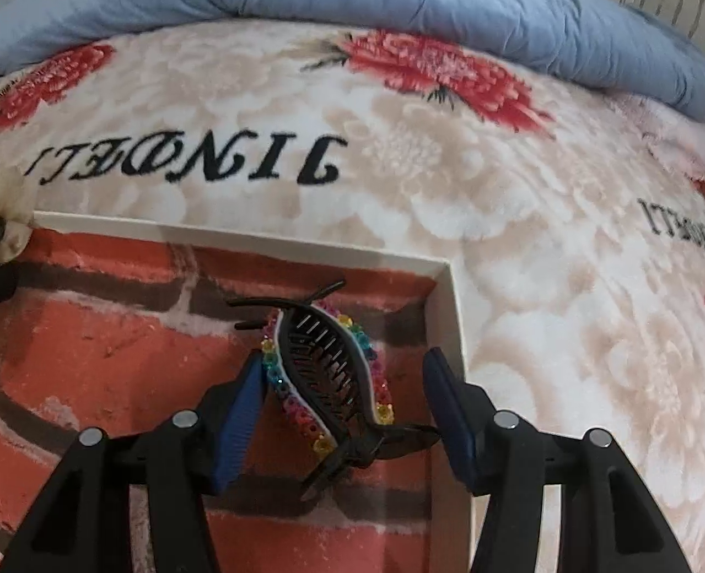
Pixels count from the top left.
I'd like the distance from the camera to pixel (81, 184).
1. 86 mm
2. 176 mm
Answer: 2
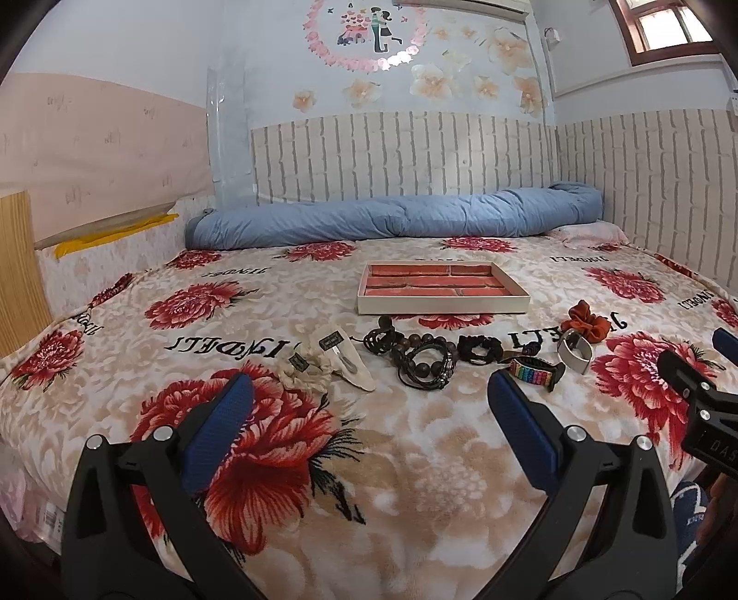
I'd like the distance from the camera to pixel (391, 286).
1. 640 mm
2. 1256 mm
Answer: 1
